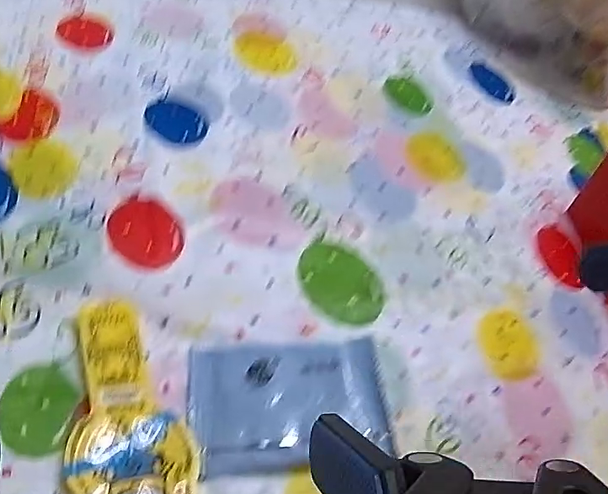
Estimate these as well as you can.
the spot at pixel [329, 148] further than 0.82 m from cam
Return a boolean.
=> false
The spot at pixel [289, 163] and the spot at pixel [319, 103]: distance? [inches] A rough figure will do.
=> 3 in
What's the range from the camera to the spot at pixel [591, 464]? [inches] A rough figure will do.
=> 12 in
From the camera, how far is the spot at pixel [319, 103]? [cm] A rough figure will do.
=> 42 cm
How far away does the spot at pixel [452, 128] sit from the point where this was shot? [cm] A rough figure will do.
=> 45 cm
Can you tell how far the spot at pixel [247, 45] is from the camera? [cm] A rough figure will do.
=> 44 cm
